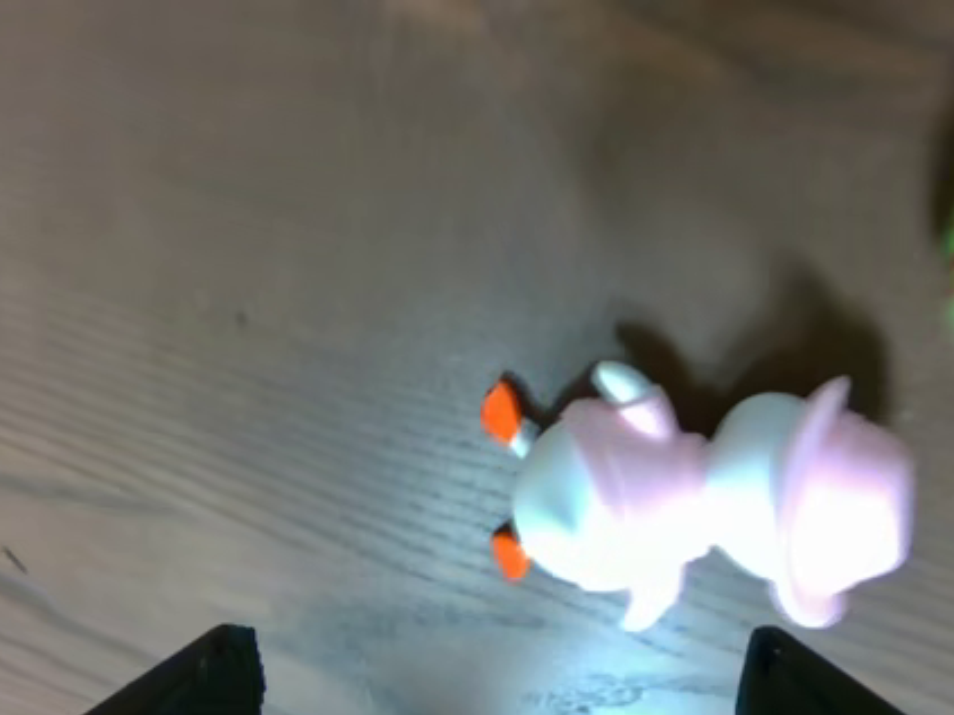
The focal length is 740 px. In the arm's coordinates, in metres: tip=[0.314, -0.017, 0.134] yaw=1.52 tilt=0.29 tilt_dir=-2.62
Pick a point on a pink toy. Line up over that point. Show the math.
Pink toy: at (639, 495)
Where the gripper would land: (547, 444)
Error right in the image ≈ 0.026 m
Error up in the image ≈ -0.010 m
Image right, in the arm's axes = (cos(yaw), sin(yaw)) = (cos(1.52), sin(1.52)) = (0.051, 0.999)
Image up, in the arm's axes = (-sin(yaw), cos(yaw)) = (-0.999, 0.051)
Move = error right * image right + error up * image up = 0.026 * (0.051, 0.999) + (-0.010) * (-0.999, 0.051) = (0.011, 0.025) m
New position = tip + move = (0.314, -0.017) + (0.011, 0.025) = (0.325, 0.008) m
Length of the move = sqrt(0.011^2 + 0.025^2) = 0.027 m
Lined up to begin with (within 0.02 m)? 0.027 >= 0.02, so no
